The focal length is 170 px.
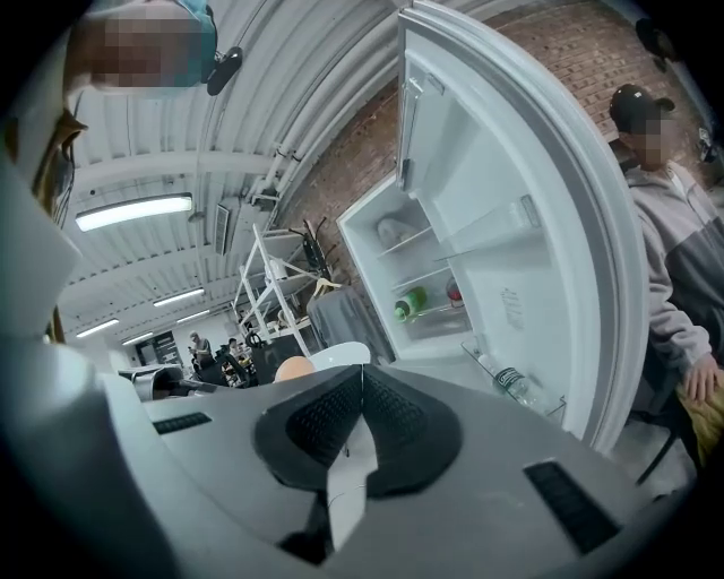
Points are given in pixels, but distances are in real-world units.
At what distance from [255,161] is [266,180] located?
238 millimetres

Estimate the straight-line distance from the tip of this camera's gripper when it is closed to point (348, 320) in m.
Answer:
1.056

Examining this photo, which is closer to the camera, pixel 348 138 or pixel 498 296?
pixel 498 296

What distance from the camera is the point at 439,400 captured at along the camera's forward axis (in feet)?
0.208

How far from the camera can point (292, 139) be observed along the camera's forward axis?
1141mm

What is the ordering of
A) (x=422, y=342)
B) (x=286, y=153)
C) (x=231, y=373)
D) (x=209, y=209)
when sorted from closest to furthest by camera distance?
(x=422, y=342) → (x=286, y=153) → (x=209, y=209) → (x=231, y=373)

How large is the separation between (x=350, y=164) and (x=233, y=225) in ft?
6.257

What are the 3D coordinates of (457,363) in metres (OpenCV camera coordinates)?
(0.382, 0.312, 0.602)

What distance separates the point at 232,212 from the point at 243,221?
0.210 meters

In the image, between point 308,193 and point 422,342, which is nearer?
point 422,342

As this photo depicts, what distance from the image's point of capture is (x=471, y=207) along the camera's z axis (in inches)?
12.14

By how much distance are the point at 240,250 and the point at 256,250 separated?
5.595 feet

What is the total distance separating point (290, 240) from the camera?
168.5cm

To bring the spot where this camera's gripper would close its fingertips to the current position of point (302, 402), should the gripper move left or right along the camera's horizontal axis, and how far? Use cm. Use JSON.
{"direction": "left", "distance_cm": 1.9}

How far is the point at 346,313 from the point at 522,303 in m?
0.990

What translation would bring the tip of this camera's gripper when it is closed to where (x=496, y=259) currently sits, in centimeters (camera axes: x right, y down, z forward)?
(29.2, -11.0, 20.3)

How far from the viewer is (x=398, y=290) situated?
1.020 meters

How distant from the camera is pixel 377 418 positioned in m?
0.086

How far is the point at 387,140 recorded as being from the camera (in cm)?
107.9

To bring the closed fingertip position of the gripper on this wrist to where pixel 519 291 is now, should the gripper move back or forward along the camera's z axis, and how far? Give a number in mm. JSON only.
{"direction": "forward", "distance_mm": 152}

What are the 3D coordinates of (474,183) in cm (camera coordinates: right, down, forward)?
(21.1, -19.3, 26.0)

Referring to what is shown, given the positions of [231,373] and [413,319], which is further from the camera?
[231,373]

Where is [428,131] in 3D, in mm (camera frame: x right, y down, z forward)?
(120, -282, 237)

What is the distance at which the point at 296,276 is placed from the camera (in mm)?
1557

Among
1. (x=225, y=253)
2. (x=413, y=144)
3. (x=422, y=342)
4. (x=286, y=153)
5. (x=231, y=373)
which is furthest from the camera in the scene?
(x=231, y=373)

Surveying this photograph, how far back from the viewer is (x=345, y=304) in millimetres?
1141

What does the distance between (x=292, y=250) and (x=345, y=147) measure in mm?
1268
